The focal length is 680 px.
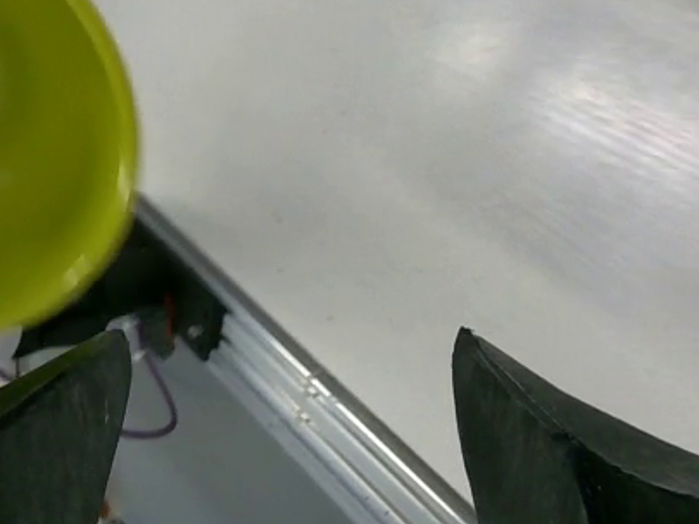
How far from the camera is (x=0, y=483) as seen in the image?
0.280 feet

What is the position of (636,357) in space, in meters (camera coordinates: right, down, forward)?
(0.134, 0.045, 0.324)

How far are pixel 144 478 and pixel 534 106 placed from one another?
673 mm

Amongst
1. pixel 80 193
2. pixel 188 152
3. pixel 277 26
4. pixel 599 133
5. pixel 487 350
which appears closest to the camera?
pixel 487 350

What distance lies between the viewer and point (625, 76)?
0.955ft

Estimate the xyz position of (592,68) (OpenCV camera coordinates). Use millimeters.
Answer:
(105, -84, 299)

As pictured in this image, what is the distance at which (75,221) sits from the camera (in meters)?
0.17

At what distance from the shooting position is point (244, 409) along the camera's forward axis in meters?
0.59

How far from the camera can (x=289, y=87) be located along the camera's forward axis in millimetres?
435

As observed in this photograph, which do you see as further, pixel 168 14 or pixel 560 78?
pixel 168 14

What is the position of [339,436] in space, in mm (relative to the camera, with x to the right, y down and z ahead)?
(-8, 129, 502)

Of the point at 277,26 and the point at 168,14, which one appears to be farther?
the point at 168,14

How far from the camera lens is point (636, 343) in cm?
32.2

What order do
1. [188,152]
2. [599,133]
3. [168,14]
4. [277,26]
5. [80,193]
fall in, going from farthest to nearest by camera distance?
[188,152] → [168,14] → [277,26] → [599,133] → [80,193]

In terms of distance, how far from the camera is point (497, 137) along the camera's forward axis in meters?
0.34

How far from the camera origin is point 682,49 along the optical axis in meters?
0.27

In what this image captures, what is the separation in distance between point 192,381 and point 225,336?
0.09m

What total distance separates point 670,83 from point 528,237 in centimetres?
9.7

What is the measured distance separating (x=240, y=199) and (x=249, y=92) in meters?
0.08

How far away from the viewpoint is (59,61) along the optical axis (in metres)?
0.16

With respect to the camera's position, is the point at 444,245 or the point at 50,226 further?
the point at 444,245

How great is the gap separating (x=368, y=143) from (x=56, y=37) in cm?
26.0

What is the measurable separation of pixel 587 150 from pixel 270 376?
32.2cm
